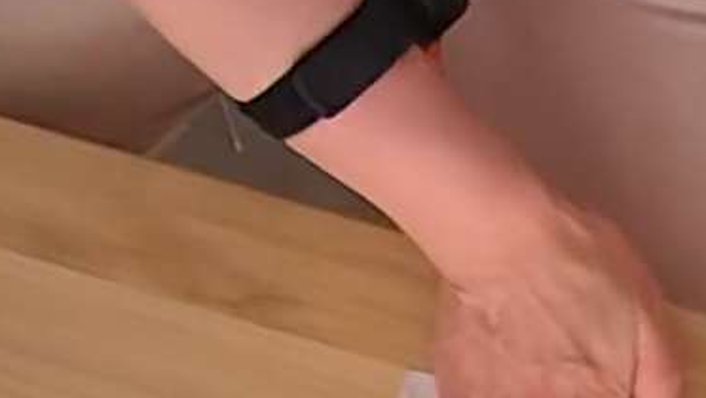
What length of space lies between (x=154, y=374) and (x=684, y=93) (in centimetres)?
26.5

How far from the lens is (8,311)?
19.85 inches

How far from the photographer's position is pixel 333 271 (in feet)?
1.583

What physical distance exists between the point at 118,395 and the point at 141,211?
0.078 metres

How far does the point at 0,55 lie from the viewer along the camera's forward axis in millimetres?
529

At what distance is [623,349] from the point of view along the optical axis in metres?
0.435

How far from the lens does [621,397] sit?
43.7 centimetres

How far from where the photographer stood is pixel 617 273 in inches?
17.10

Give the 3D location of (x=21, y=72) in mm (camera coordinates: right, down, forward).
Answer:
(-146, -56, 533)

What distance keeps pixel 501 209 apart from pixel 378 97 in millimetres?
63

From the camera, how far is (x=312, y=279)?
483 mm

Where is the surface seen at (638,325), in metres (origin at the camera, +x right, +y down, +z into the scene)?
(0.112, 0.050, 0.435)

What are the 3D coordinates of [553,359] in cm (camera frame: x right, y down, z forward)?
(7.9, 6.3, 43.9)

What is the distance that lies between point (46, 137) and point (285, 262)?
125 millimetres

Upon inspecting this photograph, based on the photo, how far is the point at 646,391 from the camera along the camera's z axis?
0.439 metres

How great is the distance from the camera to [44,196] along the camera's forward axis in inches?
20.23

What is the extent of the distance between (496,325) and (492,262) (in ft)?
0.082
